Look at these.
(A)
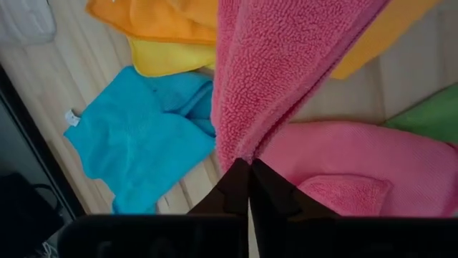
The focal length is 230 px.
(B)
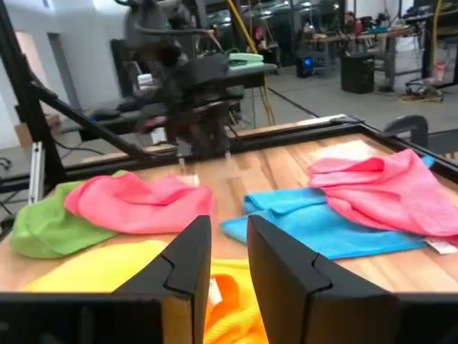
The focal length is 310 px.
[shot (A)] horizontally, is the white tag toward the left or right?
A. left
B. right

A. left

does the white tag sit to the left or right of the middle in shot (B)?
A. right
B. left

A. right

